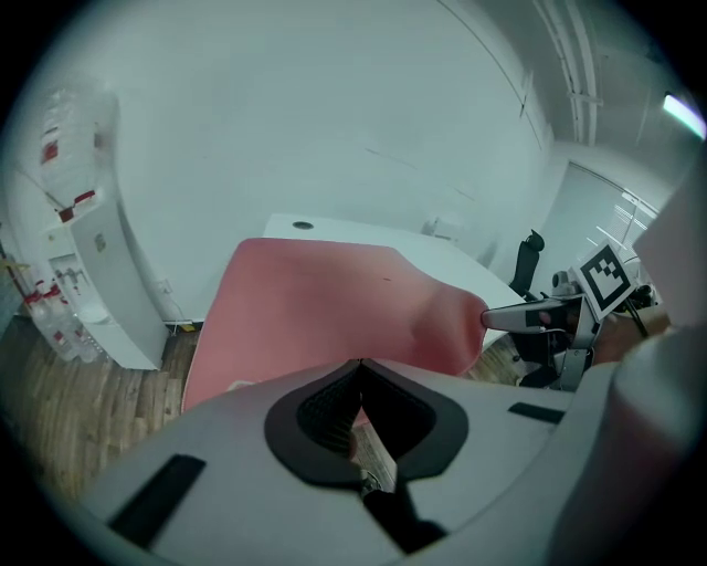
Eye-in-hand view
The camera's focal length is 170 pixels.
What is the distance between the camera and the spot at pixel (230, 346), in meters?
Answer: ~0.159m
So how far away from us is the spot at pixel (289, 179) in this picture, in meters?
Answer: ~0.597m
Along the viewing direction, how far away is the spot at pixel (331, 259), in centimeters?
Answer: ~36.7cm
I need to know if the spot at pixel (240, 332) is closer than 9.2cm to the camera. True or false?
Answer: false
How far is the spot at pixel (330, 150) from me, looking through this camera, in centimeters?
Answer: ~58.7cm
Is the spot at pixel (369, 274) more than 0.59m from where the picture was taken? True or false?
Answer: false
